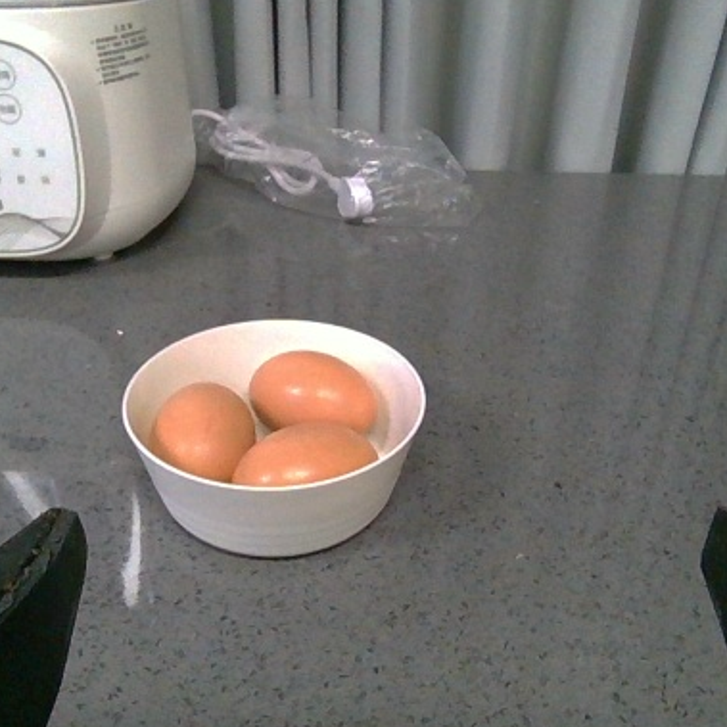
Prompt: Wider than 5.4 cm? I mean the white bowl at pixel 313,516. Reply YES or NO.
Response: YES.

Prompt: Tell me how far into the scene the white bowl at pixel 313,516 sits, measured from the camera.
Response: 27.0 cm.

